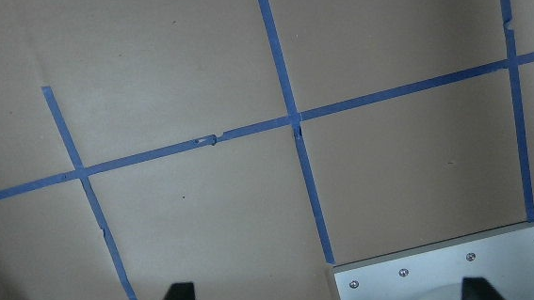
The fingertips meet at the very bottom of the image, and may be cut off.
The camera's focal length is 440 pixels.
Measured from the camera, the white mounting plate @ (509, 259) is 51 centimeters away.
Lining my fingers up with the white mounting plate takes a sideways move of 24 centimeters right.
